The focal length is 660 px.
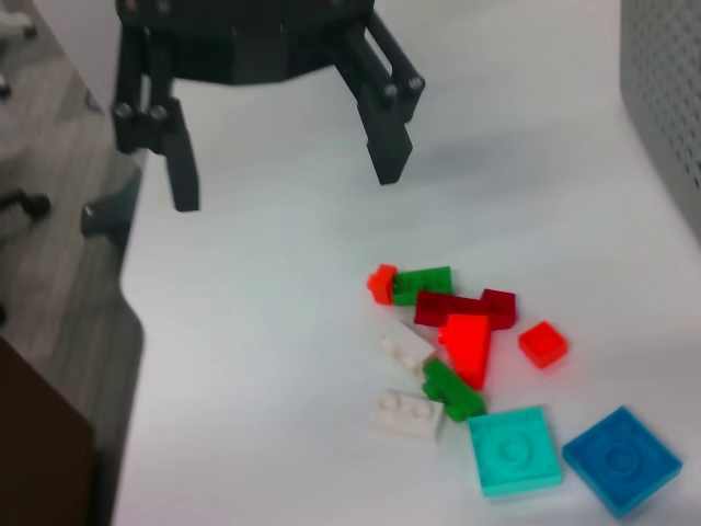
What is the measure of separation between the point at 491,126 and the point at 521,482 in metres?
0.240

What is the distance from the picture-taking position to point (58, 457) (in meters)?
1.092

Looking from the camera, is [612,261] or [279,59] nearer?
[279,59]

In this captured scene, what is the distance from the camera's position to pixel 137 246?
437mm

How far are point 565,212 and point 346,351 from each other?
0.468ft

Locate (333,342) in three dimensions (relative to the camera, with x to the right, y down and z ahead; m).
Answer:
(-0.012, 0.040, 0.346)

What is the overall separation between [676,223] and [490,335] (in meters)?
0.114

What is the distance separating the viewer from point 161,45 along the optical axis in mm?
265

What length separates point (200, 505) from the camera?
11.93 inches

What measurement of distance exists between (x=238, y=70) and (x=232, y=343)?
0.498ft

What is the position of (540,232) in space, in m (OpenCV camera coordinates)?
(0.099, -0.018, 0.360)

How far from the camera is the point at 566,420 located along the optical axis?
0.288m

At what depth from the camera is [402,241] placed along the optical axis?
0.381m

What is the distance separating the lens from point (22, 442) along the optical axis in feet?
3.275

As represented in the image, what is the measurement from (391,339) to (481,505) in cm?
8.6

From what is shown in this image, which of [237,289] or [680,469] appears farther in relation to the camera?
[237,289]

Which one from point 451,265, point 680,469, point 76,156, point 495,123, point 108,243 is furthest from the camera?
point 76,156

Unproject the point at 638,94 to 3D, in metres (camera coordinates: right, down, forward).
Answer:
(0.151, -0.093, 0.362)

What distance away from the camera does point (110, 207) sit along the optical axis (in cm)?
155.0

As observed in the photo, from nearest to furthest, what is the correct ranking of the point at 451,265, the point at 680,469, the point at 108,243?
the point at 680,469 < the point at 451,265 < the point at 108,243

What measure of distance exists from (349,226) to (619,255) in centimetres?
15.2

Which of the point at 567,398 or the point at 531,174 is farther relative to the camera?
the point at 531,174

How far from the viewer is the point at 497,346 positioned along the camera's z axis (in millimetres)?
320
